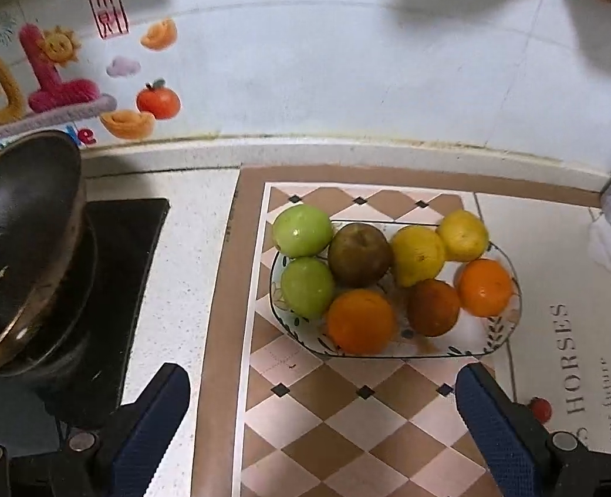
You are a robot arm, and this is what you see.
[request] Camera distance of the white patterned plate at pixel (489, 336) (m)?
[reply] 0.341 m.
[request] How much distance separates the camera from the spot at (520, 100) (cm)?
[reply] 38.0 cm.
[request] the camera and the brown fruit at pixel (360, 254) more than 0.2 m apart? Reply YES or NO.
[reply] YES.
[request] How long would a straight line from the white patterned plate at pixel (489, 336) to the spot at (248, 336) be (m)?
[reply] 0.257 m.
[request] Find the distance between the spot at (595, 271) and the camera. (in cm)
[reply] 39.7 cm.
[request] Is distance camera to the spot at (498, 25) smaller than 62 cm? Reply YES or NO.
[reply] YES.
